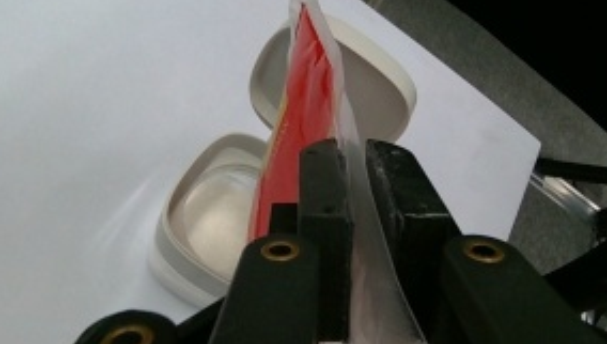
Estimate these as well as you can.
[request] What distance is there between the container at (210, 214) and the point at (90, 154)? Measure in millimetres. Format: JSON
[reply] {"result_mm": 89}
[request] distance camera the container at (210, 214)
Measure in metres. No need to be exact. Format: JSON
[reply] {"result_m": 0.32}
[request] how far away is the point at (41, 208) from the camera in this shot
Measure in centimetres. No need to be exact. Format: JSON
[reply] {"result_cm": 29}
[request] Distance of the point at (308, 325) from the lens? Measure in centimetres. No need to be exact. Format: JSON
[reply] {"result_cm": 6}
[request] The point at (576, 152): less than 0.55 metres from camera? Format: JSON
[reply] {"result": false}
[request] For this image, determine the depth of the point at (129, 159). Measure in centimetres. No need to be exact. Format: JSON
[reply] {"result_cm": 32}
